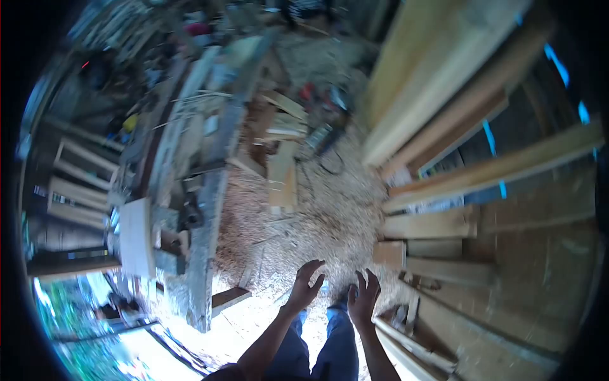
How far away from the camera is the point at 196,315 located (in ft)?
2.428

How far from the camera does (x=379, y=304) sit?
108.5cm

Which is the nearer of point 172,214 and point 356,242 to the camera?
point 172,214

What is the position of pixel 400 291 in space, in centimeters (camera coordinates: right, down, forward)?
(57.6, 62.2, 107.8)

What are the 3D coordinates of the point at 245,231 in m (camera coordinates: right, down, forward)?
(-0.467, 0.250, 1.303)

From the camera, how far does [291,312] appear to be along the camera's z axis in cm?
44.1

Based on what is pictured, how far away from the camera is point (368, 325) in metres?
0.428

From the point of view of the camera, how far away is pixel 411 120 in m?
0.661

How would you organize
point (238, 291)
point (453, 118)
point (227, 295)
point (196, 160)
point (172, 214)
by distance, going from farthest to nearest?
point (238, 291)
point (227, 295)
point (196, 160)
point (172, 214)
point (453, 118)

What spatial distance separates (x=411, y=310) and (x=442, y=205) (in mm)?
693

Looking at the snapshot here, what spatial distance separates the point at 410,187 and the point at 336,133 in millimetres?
623

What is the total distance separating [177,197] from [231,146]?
0.414m

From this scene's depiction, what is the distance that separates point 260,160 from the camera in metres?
1.345

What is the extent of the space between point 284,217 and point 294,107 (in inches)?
33.01

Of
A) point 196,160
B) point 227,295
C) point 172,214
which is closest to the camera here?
point 172,214

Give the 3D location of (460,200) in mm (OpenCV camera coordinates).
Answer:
(1013, 32, 1054)

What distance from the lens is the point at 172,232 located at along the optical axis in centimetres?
80.3

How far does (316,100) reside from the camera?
1.381m

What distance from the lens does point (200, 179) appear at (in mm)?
859

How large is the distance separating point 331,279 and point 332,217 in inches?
16.39

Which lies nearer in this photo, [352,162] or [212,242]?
[212,242]

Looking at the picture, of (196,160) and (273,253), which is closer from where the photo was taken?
(196,160)

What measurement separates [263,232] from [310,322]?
0.720 metres
